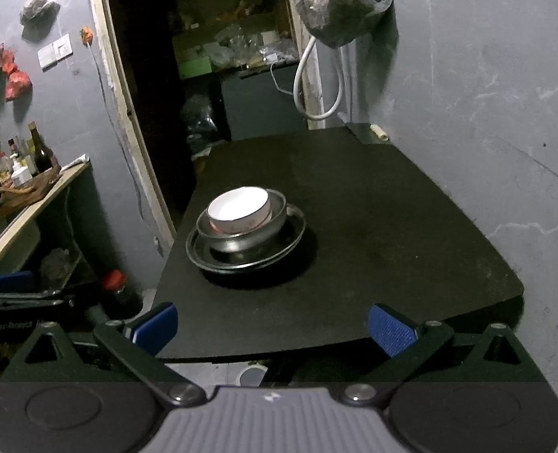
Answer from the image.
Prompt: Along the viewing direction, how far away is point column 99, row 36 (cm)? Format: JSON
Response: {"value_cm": 80.1}

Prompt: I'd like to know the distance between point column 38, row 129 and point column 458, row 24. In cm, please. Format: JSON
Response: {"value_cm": 147.1}

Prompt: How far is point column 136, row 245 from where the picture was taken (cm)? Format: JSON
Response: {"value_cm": 132.8}

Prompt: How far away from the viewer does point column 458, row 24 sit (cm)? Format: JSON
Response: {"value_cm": 30.5}

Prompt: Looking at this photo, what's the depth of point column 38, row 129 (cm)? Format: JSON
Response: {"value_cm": 93.7}

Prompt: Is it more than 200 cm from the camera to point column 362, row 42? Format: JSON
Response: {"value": false}

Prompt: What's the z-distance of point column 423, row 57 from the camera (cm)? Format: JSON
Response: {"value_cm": 44.1}

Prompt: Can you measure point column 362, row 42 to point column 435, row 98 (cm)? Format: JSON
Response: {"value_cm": 40.6}

